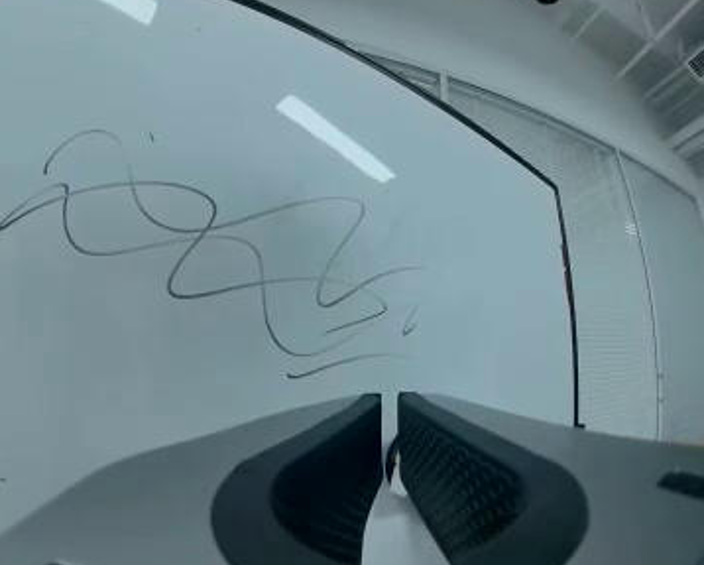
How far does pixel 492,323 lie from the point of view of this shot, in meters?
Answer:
About 0.417 meters
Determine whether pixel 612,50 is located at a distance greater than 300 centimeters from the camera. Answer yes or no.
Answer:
No
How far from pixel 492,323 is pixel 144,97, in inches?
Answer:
About 20.6 inches
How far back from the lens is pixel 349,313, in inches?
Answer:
About 12.3 inches
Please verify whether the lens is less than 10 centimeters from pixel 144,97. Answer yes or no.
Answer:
No
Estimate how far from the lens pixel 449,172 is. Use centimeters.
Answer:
About 42.9 centimeters
